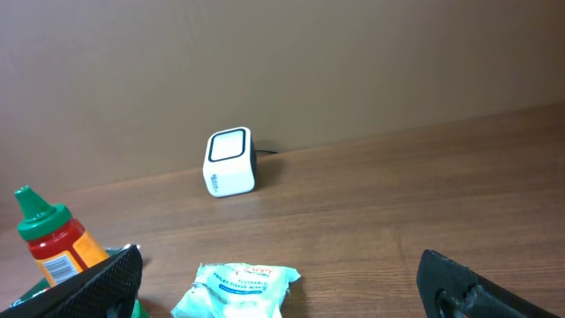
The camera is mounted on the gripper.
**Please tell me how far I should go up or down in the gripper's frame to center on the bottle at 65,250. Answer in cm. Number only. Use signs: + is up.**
-11.7

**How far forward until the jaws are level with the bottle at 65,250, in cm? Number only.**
13.1

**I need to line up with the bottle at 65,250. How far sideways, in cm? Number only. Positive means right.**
-20.0

